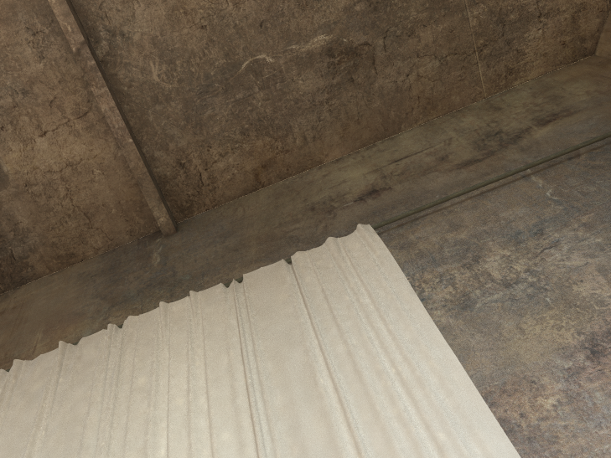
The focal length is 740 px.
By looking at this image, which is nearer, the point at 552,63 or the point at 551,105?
the point at 551,105

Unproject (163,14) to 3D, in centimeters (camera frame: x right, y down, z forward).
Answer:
(-180, -266, 980)

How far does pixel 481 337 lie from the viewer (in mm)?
5885

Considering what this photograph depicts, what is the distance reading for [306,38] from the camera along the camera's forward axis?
10186 millimetres

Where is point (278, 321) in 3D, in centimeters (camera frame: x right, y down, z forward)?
(-25, 87, 687)

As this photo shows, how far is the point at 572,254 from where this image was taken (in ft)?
21.4

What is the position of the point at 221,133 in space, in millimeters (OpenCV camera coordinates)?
(-1154, -1286, 10436)

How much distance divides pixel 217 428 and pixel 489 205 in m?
3.89

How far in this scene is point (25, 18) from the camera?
9.56 meters

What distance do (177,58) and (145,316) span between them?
148 inches

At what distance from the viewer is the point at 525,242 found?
6983mm

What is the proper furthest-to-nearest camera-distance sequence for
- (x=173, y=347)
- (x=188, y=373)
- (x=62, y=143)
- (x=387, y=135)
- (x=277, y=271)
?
(x=387, y=135)
(x=62, y=143)
(x=277, y=271)
(x=173, y=347)
(x=188, y=373)

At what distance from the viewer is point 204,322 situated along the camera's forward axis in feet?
24.1

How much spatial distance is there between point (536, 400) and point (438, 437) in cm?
79

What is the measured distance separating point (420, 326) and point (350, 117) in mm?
5136

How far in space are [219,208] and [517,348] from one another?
5986mm

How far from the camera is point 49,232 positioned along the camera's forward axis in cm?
1053

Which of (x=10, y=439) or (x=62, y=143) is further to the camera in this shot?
(x=62, y=143)

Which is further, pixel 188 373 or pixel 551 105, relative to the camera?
pixel 551 105

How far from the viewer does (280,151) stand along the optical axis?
420 inches

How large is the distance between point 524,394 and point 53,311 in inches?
256

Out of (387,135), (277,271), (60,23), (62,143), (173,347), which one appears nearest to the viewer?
(173,347)

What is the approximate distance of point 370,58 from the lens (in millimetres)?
10407
